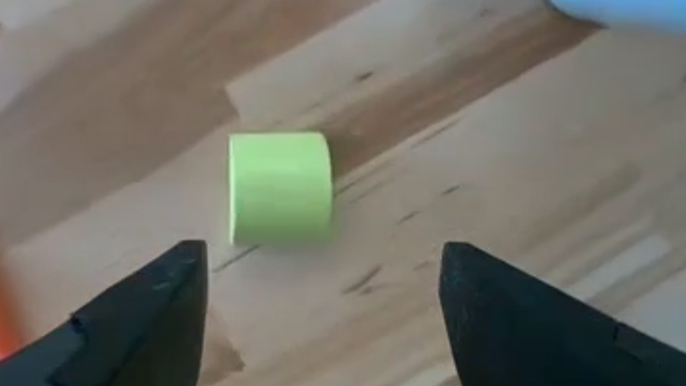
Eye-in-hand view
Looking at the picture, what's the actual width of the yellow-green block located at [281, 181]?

2.9 cm.

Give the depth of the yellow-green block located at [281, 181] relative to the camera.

18.1 cm.

